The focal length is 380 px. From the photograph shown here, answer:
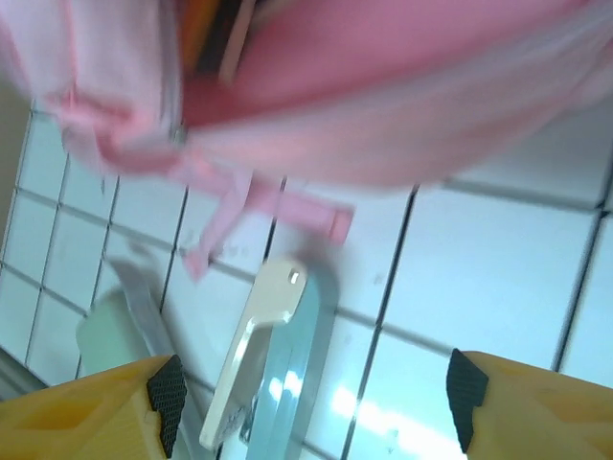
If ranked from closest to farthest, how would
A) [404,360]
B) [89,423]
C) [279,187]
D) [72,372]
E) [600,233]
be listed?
[89,423] < [600,233] < [404,360] < [279,187] < [72,372]

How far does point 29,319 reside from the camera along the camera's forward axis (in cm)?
45.3

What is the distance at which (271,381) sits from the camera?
0.248 metres

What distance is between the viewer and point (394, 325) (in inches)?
9.61

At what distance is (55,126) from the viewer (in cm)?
45.3

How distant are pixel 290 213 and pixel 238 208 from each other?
49 millimetres

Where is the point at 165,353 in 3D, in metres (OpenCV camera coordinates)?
(-0.116, 0.098, 0.311)

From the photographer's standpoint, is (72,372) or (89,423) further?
(72,372)

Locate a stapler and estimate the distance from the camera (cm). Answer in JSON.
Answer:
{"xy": [254, 355], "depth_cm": 25.9}

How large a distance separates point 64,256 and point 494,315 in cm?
43.7

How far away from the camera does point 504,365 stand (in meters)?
0.080

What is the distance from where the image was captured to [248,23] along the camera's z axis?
0.733ft

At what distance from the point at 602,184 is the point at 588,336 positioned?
0.080m

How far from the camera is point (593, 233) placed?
0.198 meters

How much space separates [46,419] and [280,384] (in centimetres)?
19.3

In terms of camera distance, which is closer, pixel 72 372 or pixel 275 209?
pixel 275 209

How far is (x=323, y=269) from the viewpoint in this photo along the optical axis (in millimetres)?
271

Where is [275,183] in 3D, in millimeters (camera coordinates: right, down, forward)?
(-24, -39, 292)
